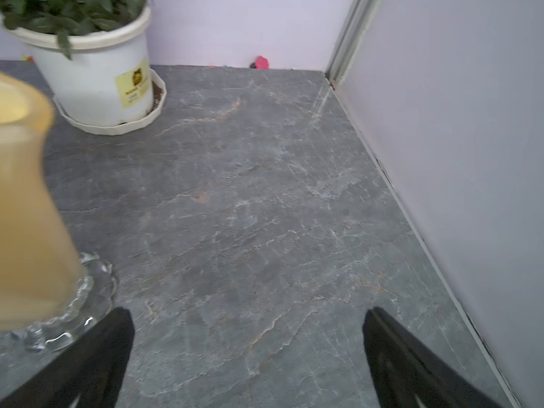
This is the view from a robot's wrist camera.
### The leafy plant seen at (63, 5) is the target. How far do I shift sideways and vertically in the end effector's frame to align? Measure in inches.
Move the gripper 7.6 in to the left and 5.1 in up.

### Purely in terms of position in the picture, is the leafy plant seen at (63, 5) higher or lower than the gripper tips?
In the picture, the leafy plant seen at (63, 5) appears higher than the gripper tips.

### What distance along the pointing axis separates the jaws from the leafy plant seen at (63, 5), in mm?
About 240 mm along the axis.

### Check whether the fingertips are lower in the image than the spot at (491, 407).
No.

